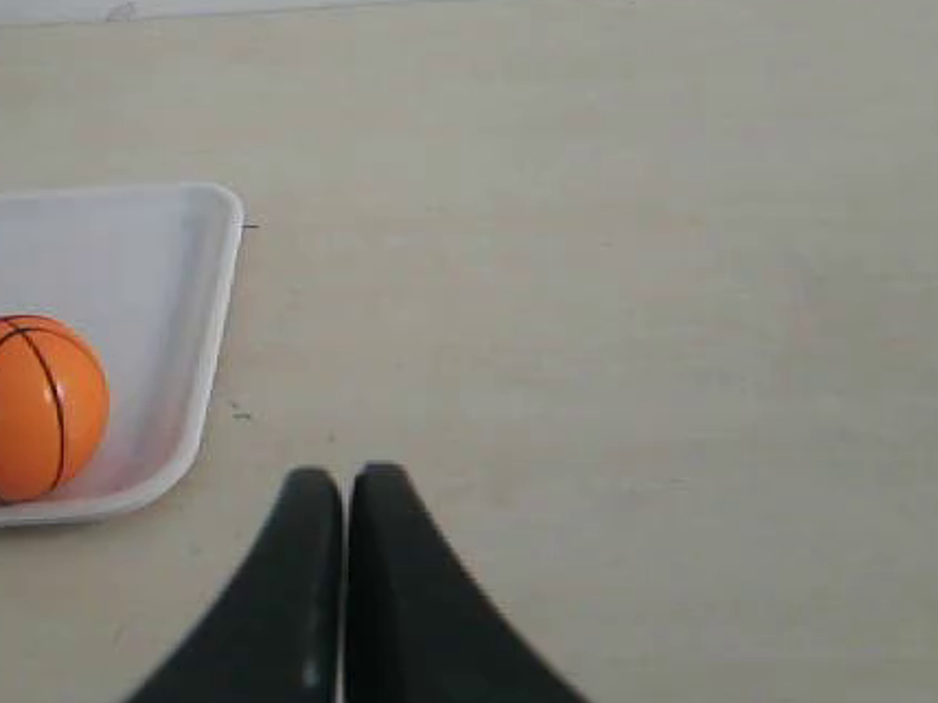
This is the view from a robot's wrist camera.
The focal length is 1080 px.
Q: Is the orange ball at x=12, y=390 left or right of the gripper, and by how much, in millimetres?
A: left 100
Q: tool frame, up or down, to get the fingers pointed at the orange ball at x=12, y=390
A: down
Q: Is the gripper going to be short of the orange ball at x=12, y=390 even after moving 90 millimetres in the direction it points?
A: yep
